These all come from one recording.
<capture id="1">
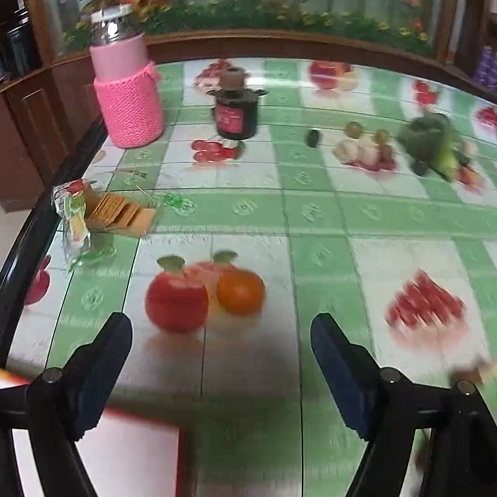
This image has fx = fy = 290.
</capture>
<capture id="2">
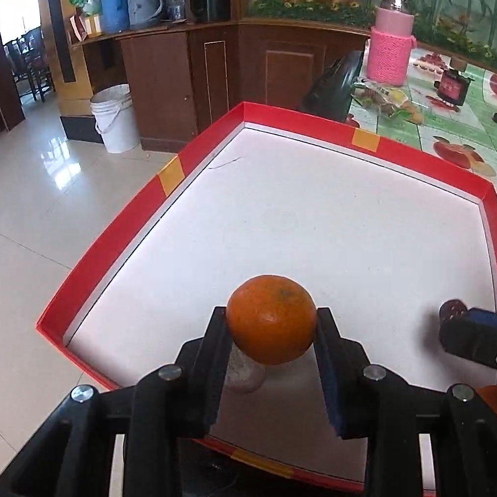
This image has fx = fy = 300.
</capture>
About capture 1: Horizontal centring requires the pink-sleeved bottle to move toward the right.
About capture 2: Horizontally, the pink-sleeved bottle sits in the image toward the right.
